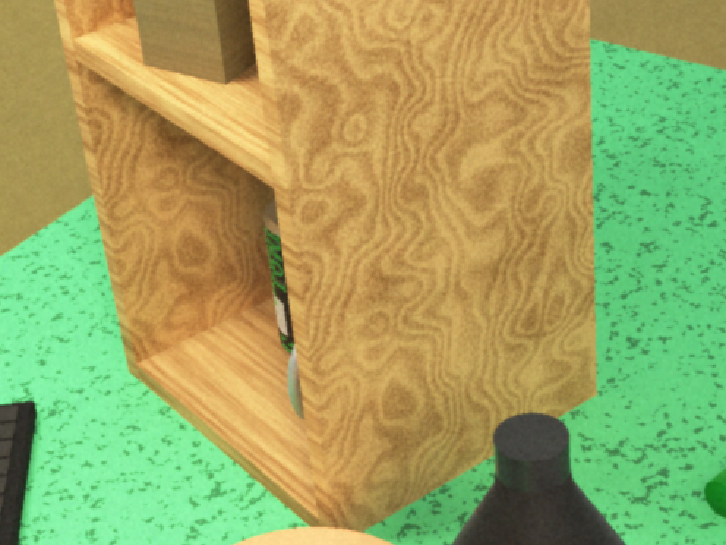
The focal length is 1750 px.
the block at pixel (196, 3) camera depth: 102.4 cm
3D dist the spot at pixel (368, 345) to the spot at pixel (332, 279): 6.0 cm
the spot at pixel (249, 243) distance from viewpoint: 127.6 cm
